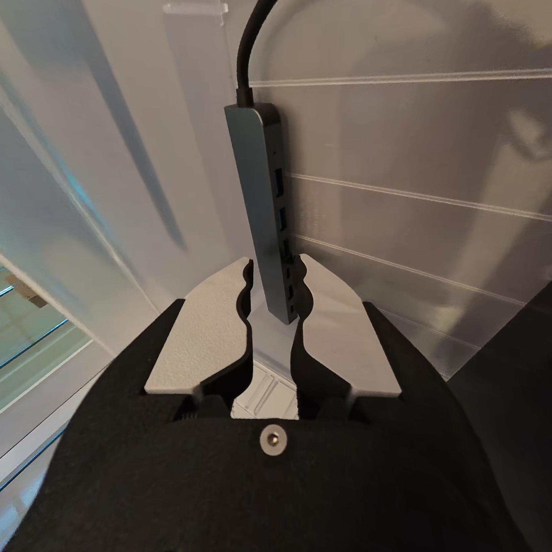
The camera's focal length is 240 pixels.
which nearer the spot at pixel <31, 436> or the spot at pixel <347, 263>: spot at pixel <347, 263>
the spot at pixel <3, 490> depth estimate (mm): 2042
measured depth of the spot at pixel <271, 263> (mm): 141
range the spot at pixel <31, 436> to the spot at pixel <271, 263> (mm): 3448
